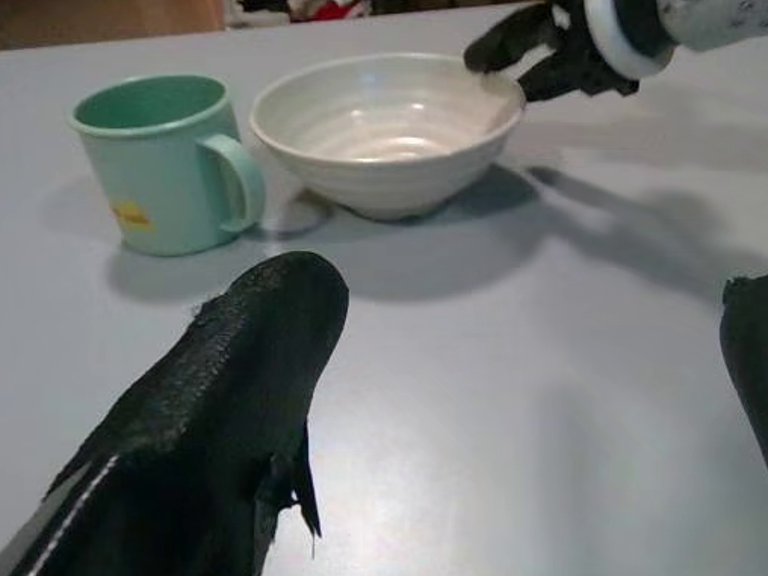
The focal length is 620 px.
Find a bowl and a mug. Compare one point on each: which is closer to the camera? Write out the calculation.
Bowl: at (384, 130), depth ≈ 41.0 cm
Mug: at (164, 161), depth ≈ 30.1 cm
Comparison: 30.1 < 41.0
Closer to the camera: mug
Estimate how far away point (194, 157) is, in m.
0.307
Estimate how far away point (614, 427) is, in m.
0.247
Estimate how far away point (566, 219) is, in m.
0.366
